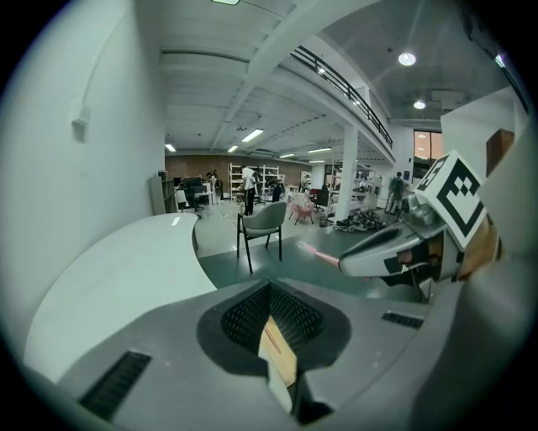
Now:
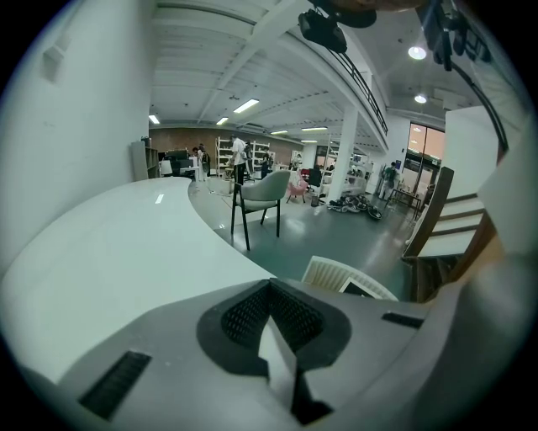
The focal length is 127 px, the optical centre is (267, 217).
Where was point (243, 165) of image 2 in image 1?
[252, 189]
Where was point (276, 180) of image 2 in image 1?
[273, 210]
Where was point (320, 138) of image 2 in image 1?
[327, 157]
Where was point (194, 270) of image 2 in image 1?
[185, 286]
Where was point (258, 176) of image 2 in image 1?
[269, 198]
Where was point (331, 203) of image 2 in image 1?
[338, 223]
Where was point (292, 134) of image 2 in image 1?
[300, 156]
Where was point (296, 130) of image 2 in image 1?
[302, 152]
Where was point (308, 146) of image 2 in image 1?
[317, 166]
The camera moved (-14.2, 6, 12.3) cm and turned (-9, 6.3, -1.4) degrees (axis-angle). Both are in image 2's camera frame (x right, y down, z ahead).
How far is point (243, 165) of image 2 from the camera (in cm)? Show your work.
Match in image 1: (252, 189)
Lens distortion: small
With the camera's turn undone = (252, 189) rotated by (9, -6.3, 1.4) degrees = (237, 166)
Disparity in x = 237 - 243 = -6 px, too small to triangulate
Estimated depth ≈ 320.5 cm
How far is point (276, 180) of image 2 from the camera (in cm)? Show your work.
Match in image 1: (273, 210)
Lens distortion: small
With the camera's turn undone = (273, 210) rotated by (9, -6.3, 1.4) degrees = (259, 190)
Disparity in x = 259 - 276 = -17 px
Pixels from centre = 259 - 267 = -8 px
Depth = (focal length × move right - pixels from centre × move ahead) / disparity = (127 × (-14.2) - (-8) × 12.3) / (-17) = (-1803.4 - (-98.4)) / (-17) = -1705 / (-17) = 100.3 cm
